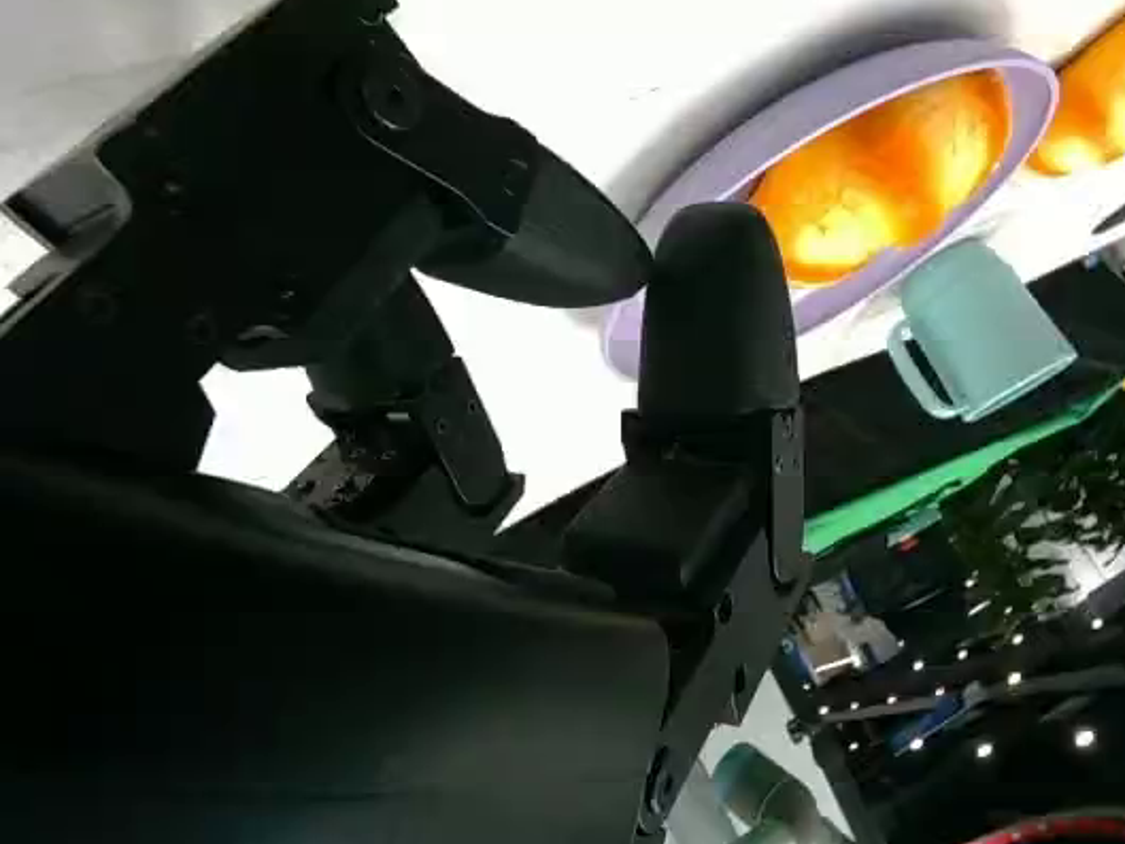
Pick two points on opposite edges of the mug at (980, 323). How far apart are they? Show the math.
Physical size ≈ 9.2 cm
Edges: (905, 381), (1027, 289)
Size in pixels = √((1027 − 905)² + (381 − 289)²) = 153 px
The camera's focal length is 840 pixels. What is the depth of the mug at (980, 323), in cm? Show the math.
Distance = focal length × physical size ÷ size in pixels = 840 × 9.2 ÷ 153 = 50.5 cm
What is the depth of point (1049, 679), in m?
3.583
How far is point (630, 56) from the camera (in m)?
0.209
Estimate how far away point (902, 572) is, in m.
3.862
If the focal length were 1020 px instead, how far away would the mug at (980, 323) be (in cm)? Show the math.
Distance = focal length × physical size ÷ size in pixels = 1020 × 9.2 ÷ 153 = 61.3 cm
